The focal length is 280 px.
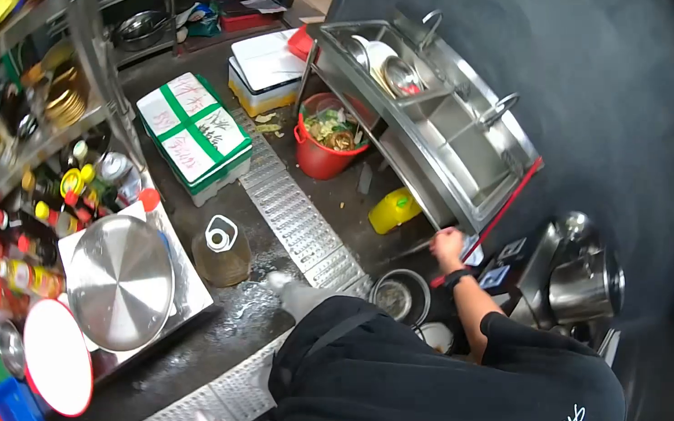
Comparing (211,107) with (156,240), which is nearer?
(156,240)

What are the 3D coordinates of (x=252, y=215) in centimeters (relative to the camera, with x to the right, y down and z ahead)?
(-47.5, 2.9, 152.9)

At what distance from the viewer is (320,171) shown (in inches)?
67.40

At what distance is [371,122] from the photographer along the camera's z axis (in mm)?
1285

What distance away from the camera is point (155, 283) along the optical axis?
0.463 metres

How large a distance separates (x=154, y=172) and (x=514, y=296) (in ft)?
6.113

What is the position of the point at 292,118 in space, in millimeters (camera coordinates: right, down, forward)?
(-294, -606, 1760)

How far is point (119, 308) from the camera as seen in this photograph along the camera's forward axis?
1.423 feet

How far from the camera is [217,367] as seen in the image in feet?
3.859

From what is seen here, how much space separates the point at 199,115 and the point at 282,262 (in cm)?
91.4

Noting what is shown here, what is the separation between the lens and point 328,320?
494 millimetres

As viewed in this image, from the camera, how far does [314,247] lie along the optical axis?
5.153 ft

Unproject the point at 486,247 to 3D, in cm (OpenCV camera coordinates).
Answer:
(99.3, 23.7, 165.0)

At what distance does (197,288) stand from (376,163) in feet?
4.967

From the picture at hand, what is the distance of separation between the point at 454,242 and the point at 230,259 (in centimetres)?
83.7

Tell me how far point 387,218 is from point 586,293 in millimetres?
1124

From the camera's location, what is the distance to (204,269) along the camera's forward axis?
1189 mm

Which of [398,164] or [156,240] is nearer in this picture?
[156,240]

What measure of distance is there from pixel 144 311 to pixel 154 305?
0.034 metres

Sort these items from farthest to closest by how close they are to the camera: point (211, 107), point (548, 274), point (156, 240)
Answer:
point (211, 107), point (548, 274), point (156, 240)

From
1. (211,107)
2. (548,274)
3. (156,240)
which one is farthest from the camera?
(211,107)

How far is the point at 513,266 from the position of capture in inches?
43.47
